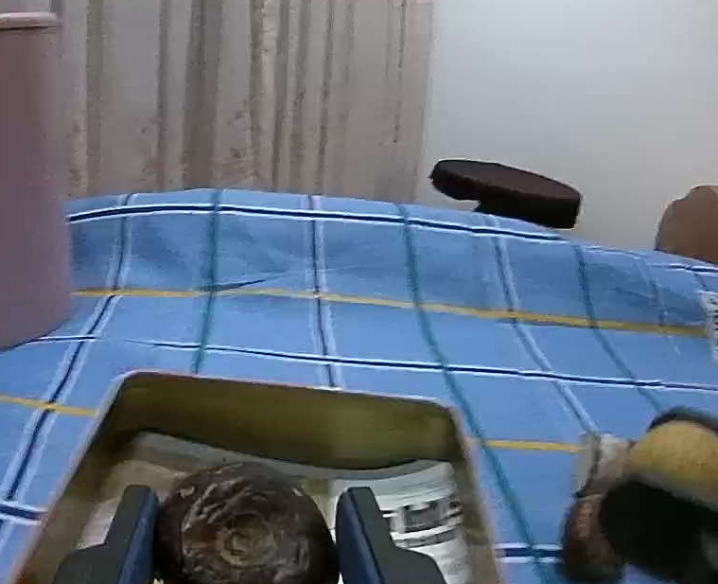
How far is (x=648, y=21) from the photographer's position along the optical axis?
215.5cm

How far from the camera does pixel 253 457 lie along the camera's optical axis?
259mm

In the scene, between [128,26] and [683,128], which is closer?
[128,26]

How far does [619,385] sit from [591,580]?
0.656 feet

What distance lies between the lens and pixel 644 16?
2153 millimetres

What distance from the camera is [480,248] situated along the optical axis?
0.478 m

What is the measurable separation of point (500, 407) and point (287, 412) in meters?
0.148

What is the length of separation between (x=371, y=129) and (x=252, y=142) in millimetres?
865

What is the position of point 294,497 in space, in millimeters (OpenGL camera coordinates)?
(-12, -41, -112)

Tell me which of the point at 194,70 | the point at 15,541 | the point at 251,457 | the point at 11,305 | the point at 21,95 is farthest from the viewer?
the point at 194,70

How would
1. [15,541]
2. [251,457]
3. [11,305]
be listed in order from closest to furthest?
[15,541] → [251,457] → [11,305]

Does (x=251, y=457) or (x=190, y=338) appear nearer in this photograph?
(x=251, y=457)

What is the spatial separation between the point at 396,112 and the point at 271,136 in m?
0.915

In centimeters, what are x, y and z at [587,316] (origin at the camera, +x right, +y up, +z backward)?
(19.5, -1.7, -46.6)

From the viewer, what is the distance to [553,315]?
46.0cm

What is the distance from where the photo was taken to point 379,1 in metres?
2.058

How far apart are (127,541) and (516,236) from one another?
0.450 m

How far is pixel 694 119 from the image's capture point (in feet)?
7.266

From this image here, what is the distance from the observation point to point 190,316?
389 millimetres

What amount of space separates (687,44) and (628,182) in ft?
2.352

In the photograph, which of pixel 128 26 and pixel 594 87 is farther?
pixel 594 87

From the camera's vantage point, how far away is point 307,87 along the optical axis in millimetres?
1775

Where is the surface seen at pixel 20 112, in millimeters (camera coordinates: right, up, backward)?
(-196, 114, -294)
